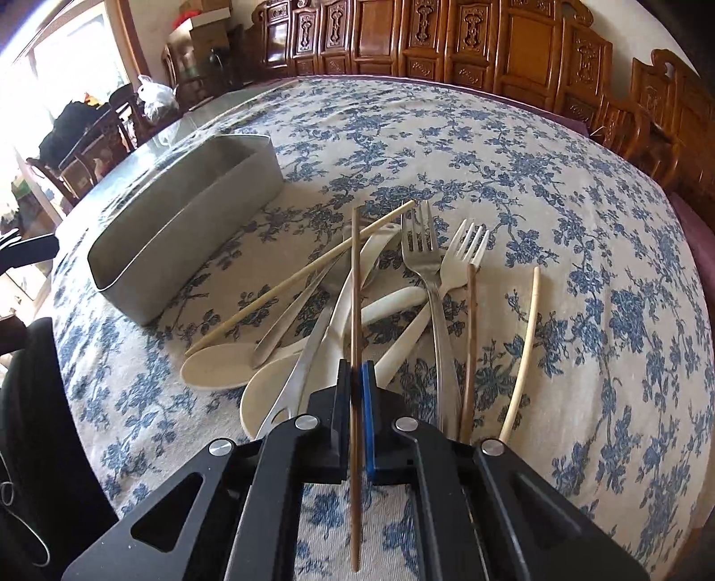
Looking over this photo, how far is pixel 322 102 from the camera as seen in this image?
430 mm

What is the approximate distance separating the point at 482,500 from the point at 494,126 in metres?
0.46

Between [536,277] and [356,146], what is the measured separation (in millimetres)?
249

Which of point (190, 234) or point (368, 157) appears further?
point (368, 157)

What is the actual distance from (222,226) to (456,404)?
22.2 centimetres

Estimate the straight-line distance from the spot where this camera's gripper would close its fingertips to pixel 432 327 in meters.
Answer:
0.06

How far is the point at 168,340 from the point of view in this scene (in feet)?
0.57

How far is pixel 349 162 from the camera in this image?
0.27 m

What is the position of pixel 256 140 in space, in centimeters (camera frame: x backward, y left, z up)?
(-23.9, 10.4, 16.8)

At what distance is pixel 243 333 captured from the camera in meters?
0.17

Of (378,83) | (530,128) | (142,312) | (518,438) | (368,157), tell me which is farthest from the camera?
(378,83)

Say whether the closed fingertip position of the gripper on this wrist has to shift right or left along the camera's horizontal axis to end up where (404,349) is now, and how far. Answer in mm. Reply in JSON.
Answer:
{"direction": "right", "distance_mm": 25}

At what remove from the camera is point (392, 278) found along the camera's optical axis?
18.4cm

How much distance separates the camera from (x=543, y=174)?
24.6 cm

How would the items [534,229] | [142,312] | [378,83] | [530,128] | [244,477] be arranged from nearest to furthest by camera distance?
[244,477] → [142,312] → [534,229] → [530,128] → [378,83]

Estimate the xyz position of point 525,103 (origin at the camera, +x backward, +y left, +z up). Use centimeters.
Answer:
(-71.2, -66.4, 77.4)

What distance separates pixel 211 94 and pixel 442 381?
202.3cm

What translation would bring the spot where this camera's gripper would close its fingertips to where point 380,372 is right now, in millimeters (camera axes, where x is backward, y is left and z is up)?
(-13, -12, -1)

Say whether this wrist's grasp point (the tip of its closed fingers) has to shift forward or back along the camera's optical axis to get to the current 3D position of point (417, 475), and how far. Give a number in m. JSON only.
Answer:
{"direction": "back", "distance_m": 0.069}

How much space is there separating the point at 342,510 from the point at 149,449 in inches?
5.39

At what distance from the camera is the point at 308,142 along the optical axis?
31.8 cm

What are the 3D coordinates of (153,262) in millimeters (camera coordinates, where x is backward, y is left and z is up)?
(-166, 153, 30)

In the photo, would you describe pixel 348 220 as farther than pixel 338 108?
No

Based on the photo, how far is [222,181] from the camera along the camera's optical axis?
191 mm

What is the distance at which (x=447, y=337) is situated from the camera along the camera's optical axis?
0.15 meters

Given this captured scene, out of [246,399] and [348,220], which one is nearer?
[246,399]

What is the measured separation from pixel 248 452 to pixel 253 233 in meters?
0.20
